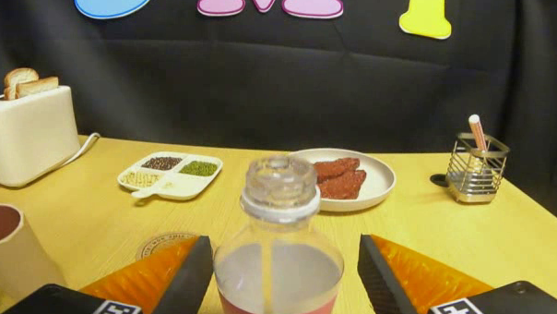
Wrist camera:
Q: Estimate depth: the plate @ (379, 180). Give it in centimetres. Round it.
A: Estimated at 48 centimetres.
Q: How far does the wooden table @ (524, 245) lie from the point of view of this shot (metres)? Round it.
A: Close to 0.29 metres.
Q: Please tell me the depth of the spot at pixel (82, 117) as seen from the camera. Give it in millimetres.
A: It's 712 millimetres away.
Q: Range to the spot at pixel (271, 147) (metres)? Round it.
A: About 0.76 metres.
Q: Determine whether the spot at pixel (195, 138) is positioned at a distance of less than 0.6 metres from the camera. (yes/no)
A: no
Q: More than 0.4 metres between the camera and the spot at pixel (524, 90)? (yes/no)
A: yes
